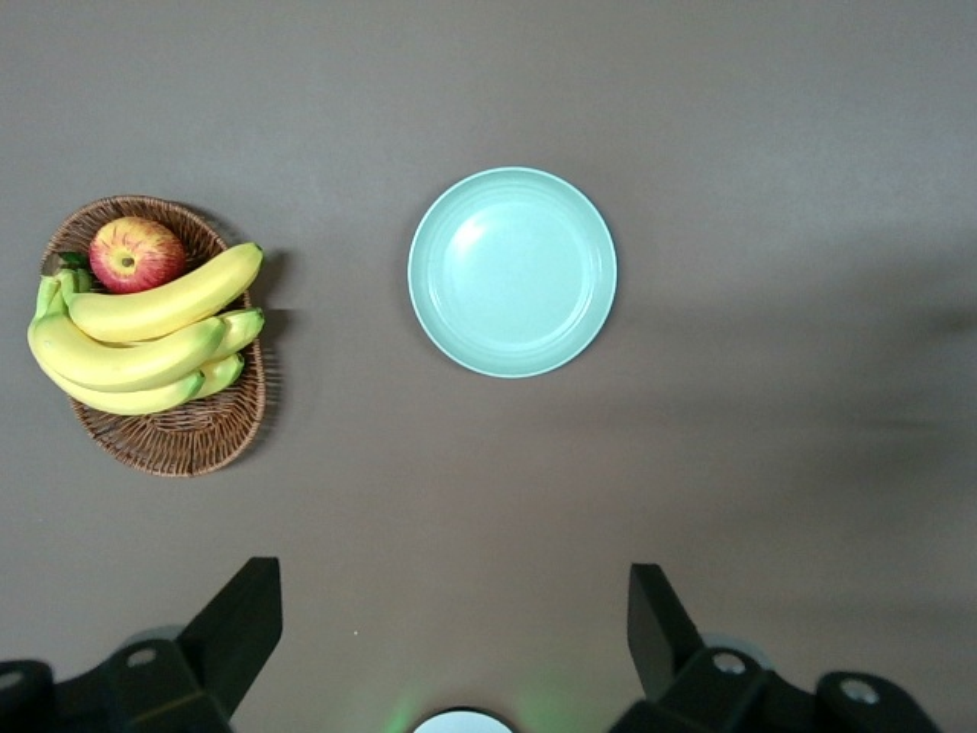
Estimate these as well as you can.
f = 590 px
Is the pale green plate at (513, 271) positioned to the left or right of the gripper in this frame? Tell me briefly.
Right for the pale green plate.

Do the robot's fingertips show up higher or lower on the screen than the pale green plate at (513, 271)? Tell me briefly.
In the photo, the robot's fingertips appear lower than the pale green plate at (513, 271).

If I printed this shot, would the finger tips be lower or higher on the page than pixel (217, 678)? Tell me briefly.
The finger tips are higher in the shot.

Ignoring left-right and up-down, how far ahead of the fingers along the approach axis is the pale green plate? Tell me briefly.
Roughly 42.7 centimeters.

